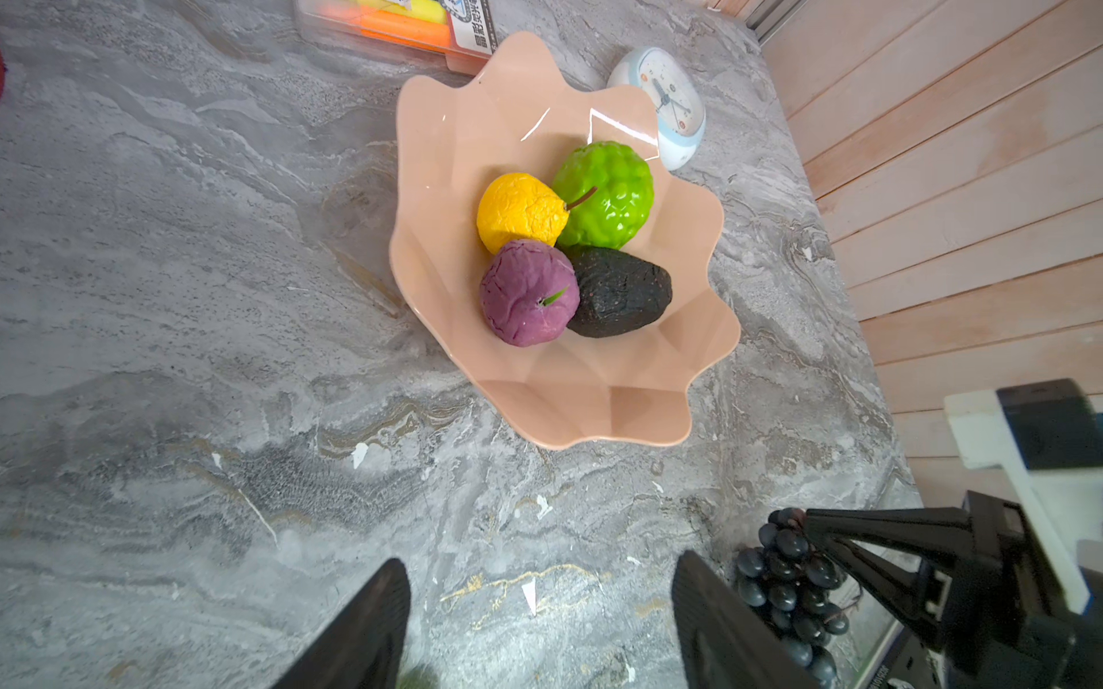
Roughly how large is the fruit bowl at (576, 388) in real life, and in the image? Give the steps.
Real span ≈ 23.9 cm
Edge pixels: (452, 88), (687, 435)
Apparent span = √((687 - 452)² + (435 - 88)²) = 419 px
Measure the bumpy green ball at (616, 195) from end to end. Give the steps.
Real span ≈ 6.2 cm
Edge pixels: (558, 195), (653, 195)
Apparent span = 653 - 558 = 95 px
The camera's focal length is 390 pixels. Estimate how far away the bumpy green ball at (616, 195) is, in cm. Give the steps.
Distance from the camera = focal length × real span / apparent span = 390 × 6.2 / 95 = 25.5 cm
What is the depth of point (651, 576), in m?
0.29
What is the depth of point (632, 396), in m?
0.26
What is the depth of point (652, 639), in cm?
27.6
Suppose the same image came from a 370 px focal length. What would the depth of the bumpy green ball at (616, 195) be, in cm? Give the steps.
Distance from the camera = focal length × real span / apparent span = 370 × 6.2 / 95 = 24.1 cm
